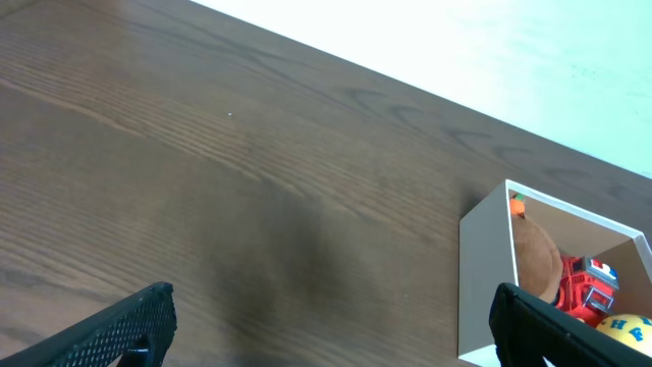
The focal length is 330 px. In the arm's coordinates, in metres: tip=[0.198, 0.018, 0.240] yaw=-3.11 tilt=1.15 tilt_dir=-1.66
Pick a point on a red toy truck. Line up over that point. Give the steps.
Red toy truck: at (589, 279)
Spot straight below the gripper: below the image
Offset right in the image ≈ 0.362 m
Offset up in the image ≈ 0.122 m
Image right, in the arm's axes = (cos(yaw), sin(yaw)) = (cos(-3.11), sin(-3.11)) = (-1.000, -0.032)
Image up, in the arm's axes = (-sin(yaw), cos(yaw)) = (0.032, -1.000)
Move = offset right × image right + offset up × image up = 0.362 × (-1.000, -0.032) + 0.122 × (0.032, -1.000) = (-0.358, -0.134) m
Target = tip + move = (0.198, 0.018) + (-0.358, -0.134) = (-0.160, -0.116) m
Length of the move = √((-0.358)² + (-0.134)²) = 0.382 m
Lined up before the move (within 0.02 m)? 0.382 ≥ 0.02, so no
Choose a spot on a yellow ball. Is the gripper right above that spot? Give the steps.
Yellow ball: at (628, 327)
Spot straight below the gripper: below the image
Offset right in the image ≈ 0.347 m
Offset up in the image ≈ 0.062 m
Image right, in the arm's axes = (cos(yaw), sin(yaw)) = (cos(-3.11), sin(-3.11)) = (-1.000, -0.032)
Image up, in the arm's axes = (-sin(yaw), cos(yaw)) = (0.032, -1.000)
Move = offset right × image right + offset up × image up = 0.347 × (-1.000, -0.032) + 0.062 × (0.032, -1.000) = (-0.345, -0.073) m
Target = tip + move = (0.198, 0.018) + (-0.345, -0.073) = (-0.147, -0.055) m
Length of the move = √((-0.345)² + (-0.073)²) = 0.353 m
Lined up (within 0.02 m)? 0.353 ≥ 0.02, so no
